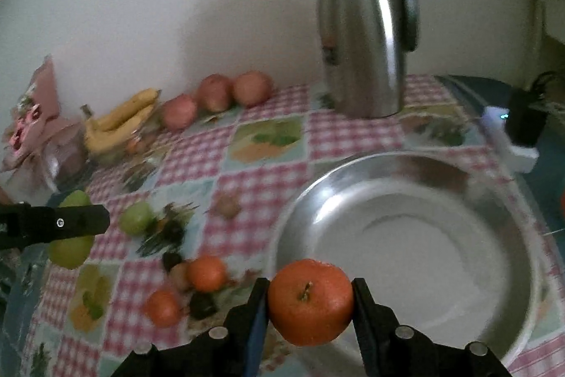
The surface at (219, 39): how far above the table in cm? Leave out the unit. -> 13.1
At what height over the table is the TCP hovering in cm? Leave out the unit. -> 7.8
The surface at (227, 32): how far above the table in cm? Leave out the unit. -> 14.1
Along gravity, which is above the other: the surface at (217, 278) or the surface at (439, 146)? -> surface at (217, 278)
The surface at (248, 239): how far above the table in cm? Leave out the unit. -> 0.0
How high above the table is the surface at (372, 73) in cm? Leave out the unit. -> 6.7
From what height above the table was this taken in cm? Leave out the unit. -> 20.2
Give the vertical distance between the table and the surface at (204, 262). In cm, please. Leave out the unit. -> 3.0
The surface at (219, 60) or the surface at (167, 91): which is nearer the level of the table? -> surface at (167, 91)
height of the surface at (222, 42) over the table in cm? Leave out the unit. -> 12.4
